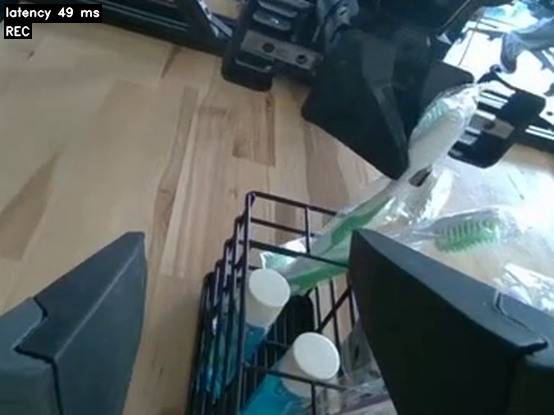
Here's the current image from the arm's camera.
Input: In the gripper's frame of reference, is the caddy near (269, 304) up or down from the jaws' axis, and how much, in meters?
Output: Measured in the wrist cam image, the caddy near (269, 304)'s vertical distance from the end effector's aim line is 0.096 metres down.
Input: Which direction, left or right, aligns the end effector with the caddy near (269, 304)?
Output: The caddy near (269, 304) is positioned to the gripper's right.
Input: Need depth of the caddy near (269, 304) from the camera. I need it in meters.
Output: From the lens, the caddy near (269, 304) is about 0.246 metres away.
